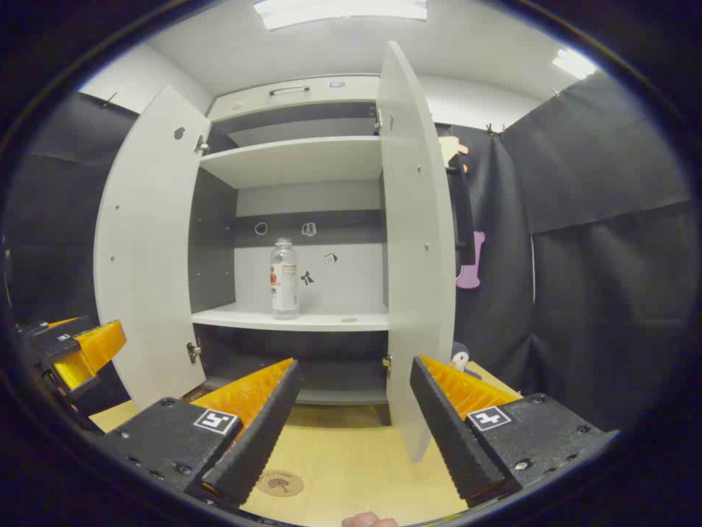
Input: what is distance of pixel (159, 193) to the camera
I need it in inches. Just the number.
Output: 13.5
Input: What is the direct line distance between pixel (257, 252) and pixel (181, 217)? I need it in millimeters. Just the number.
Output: 333
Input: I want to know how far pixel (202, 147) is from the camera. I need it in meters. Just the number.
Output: 0.449
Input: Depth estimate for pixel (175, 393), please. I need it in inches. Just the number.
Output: 13.5
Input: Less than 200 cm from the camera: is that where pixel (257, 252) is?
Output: yes
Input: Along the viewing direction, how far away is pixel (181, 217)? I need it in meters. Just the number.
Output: 0.436
